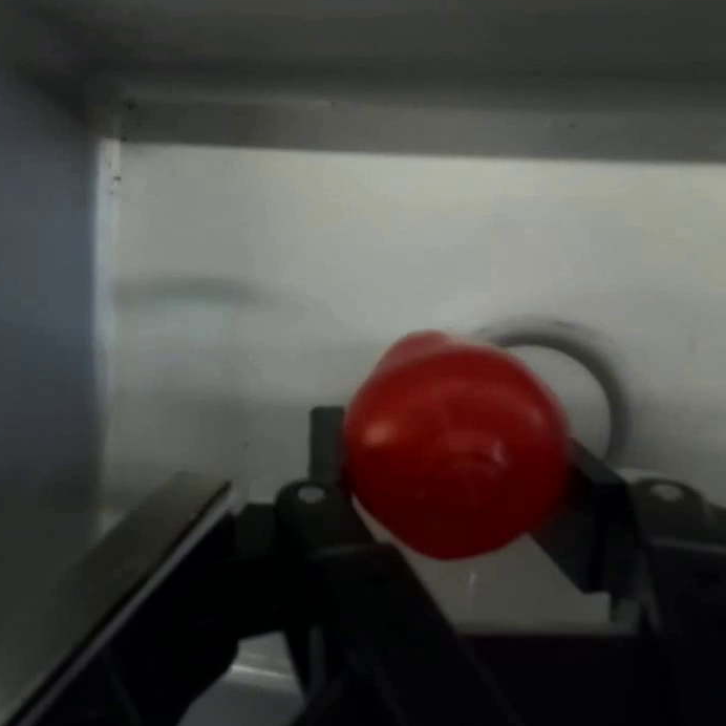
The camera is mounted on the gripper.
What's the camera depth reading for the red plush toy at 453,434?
Estimated at 12.9 cm.

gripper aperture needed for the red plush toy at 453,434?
About 4.0 cm across.

